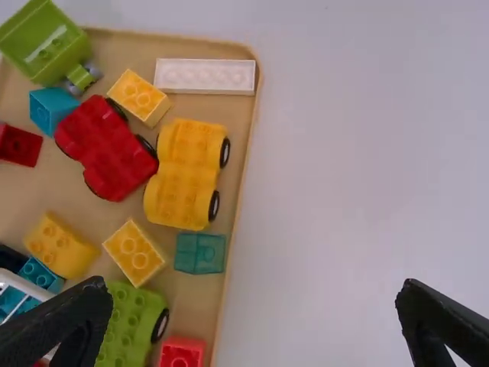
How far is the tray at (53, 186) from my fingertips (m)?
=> 0.271m
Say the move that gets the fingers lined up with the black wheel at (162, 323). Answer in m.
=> Left 0.072m / down 0.133m
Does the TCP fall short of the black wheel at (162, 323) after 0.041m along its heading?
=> Yep
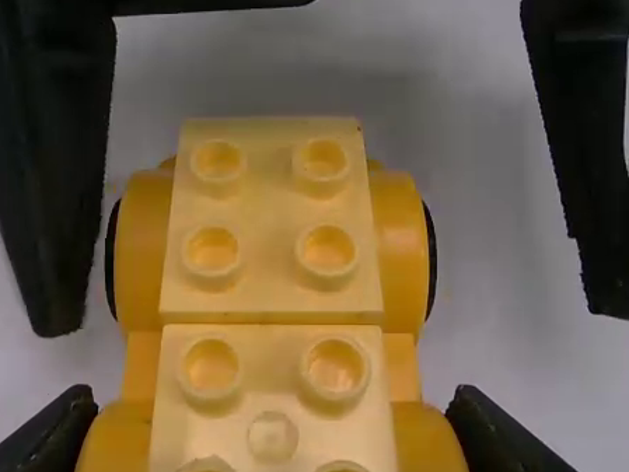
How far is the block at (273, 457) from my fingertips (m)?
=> 0.029m
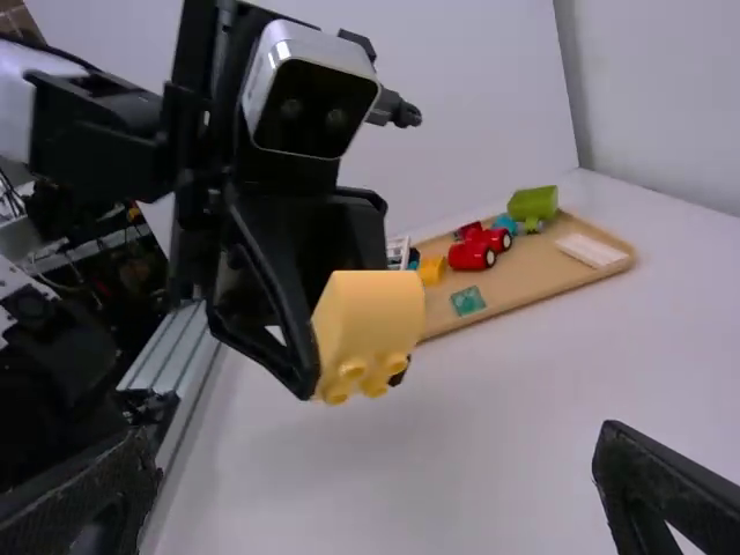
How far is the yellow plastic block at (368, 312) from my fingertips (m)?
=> 0.051m
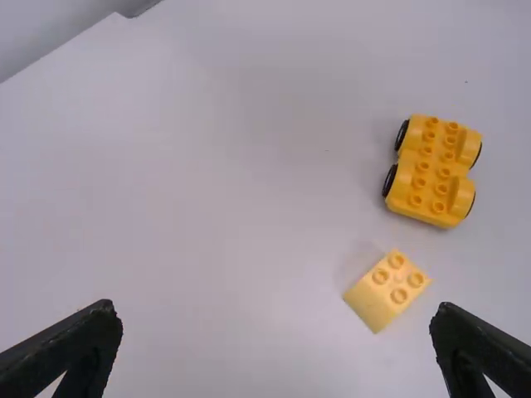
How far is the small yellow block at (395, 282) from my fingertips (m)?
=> 0.143m
